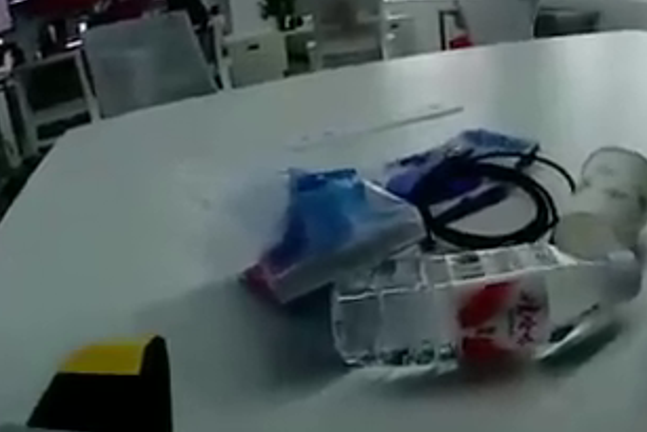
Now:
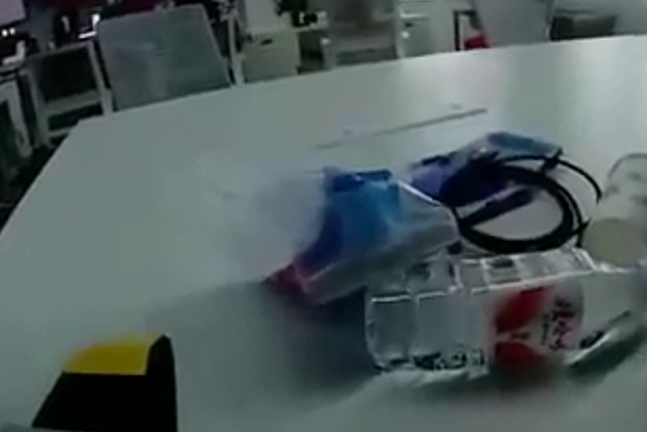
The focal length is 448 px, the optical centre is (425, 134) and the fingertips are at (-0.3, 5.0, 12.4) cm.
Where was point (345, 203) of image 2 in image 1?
[309, 202]
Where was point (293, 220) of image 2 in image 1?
[261, 221]
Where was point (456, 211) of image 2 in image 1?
[426, 209]
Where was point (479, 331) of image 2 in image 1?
[444, 327]
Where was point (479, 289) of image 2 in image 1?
[443, 285]
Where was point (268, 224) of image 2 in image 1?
[238, 226]
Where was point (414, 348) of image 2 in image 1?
[380, 345]
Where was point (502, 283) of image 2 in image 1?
[466, 278]
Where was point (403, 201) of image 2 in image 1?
[369, 199]
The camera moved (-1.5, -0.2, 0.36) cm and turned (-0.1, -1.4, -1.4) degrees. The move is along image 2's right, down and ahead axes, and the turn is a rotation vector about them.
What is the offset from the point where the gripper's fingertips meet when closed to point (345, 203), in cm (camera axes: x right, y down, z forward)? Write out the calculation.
In image 1: (309, 202)
Lens distortion: too large to triangulate
Depth by eye ≈ 23.0 cm
Right of the camera = (x − centre x) × depth / focal length = (345 − 425) × 23.0 / 448 = -4.1 cm
Down from the camera = (y − centre y) × depth / focal length = (203 − 134) × 23.0 / 448 = 3.5 cm
From the fingertips = (right, down, depth) − fingertips = (-4.1, 3.5, 23.0) − (-0.3, 5.0, 12.4) = (-3.8, -1.5, 10.6) cm
Would the fingertips close on that exact spot? no
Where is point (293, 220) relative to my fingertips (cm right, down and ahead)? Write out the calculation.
In image 1: (261, 221)
Lens distortion: too large to triangulate
Depth by eye ≈ 22.8 cm
Right of the camera ≈ -7.0 cm
Down from the camera ≈ 4.5 cm
From the fingertips = (right, down, depth) − fingertips = (-7.0, 4.5, 22.8) − (-0.3, 5.0, 12.4) = (-6.7, -0.5, 10.4) cm
Would the fingertips close on that exact spot? no
